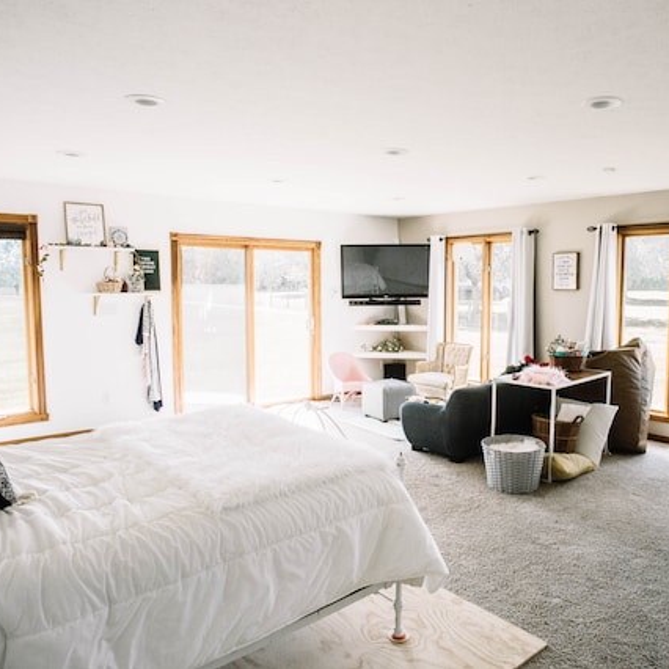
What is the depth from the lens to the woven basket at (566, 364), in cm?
515.2
